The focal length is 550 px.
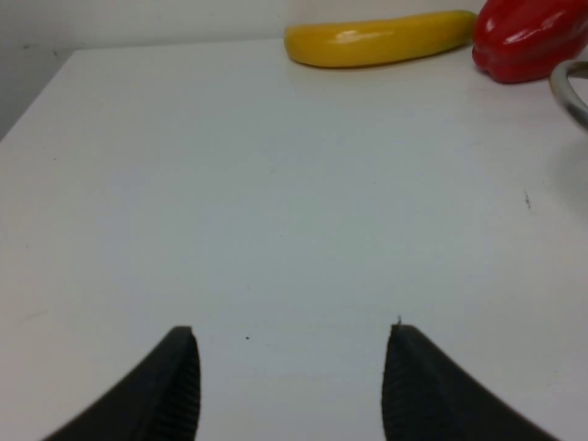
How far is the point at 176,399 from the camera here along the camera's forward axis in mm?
96

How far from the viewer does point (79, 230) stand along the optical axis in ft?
1.163

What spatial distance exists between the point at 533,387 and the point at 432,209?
127 millimetres

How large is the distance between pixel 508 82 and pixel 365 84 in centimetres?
11.3

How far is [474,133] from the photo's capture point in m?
0.402

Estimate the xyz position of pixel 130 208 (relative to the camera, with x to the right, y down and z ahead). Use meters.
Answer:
(-0.110, -0.008, 0.368)

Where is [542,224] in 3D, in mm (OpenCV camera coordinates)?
(145, 2, 328)

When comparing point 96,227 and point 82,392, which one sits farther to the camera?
point 96,227

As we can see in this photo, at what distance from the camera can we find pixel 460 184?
361 millimetres

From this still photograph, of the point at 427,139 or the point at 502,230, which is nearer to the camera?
the point at 502,230

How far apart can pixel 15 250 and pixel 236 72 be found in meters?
0.254

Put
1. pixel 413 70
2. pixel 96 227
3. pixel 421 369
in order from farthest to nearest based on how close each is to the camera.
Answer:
pixel 413 70 > pixel 96 227 > pixel 421 369

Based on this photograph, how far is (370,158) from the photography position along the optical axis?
388 mm

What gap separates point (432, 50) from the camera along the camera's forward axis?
0.487 metres

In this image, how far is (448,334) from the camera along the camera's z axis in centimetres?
27.5

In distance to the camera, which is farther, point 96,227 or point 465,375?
point 96,227

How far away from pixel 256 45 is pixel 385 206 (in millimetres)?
271

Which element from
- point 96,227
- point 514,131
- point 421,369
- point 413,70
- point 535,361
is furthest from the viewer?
point 413,70

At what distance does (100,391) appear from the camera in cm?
26.4

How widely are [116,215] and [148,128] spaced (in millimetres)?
107

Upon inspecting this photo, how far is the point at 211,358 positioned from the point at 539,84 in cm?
34.1

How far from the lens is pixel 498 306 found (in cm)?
28.5

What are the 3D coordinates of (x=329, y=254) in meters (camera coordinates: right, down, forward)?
(0.021, 0.020, 0.322)
